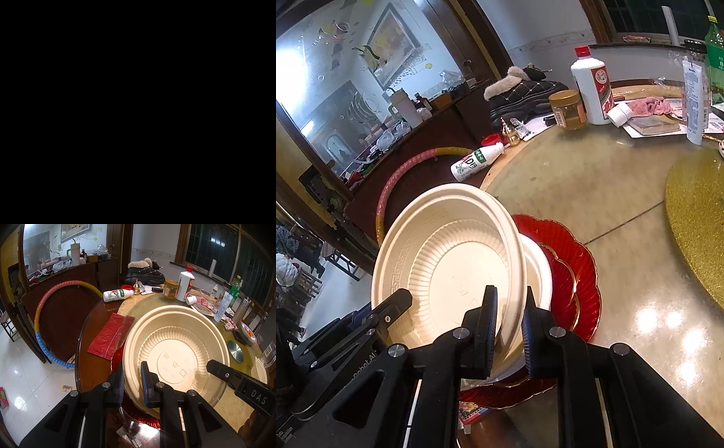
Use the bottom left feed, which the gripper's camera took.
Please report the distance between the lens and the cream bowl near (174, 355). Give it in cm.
It's 15.3 centimeters away.

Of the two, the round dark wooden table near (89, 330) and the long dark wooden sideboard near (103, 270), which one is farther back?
The farther one is the long dark wooden sideboard.

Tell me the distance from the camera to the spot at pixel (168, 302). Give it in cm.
It's about 50.9 centimeters away.

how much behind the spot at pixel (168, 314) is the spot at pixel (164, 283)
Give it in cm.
I'd say 32.0 centimeters.

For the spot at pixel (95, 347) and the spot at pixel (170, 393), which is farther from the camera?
The spot at pixel (95, 347), I'd say.

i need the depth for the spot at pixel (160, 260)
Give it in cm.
The camera is 138.3 centimeters from the spot at pixel (160, 260).

